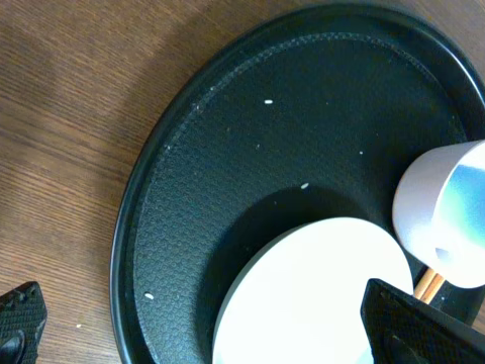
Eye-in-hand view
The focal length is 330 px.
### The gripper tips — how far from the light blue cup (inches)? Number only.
9.3

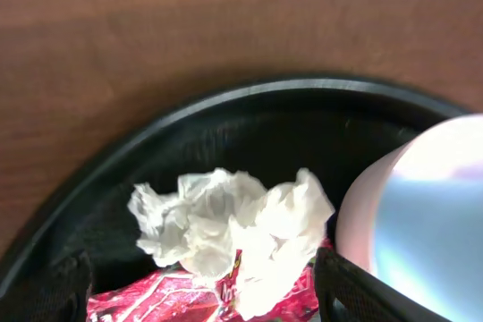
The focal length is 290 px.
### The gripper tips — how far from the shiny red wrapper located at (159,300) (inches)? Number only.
2.4

